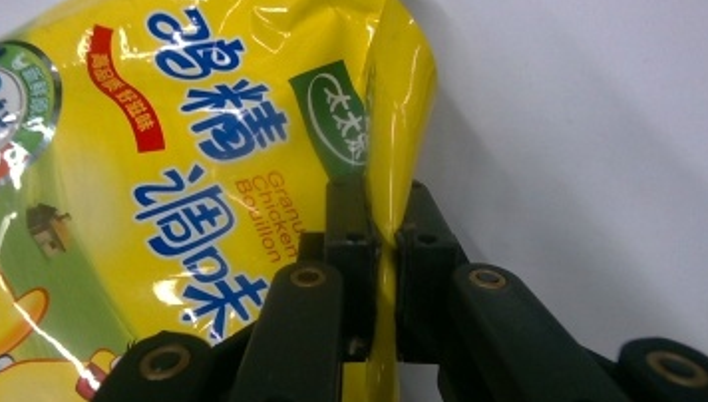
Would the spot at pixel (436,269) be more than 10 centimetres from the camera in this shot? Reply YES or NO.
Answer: NO.
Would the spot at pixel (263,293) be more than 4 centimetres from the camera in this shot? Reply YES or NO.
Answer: YES.
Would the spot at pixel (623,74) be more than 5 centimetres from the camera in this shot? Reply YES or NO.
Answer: YES.
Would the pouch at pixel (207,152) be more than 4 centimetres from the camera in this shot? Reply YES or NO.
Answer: YES.
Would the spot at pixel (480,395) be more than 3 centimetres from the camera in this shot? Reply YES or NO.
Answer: YES.
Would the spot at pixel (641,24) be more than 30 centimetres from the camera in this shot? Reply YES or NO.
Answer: NO.
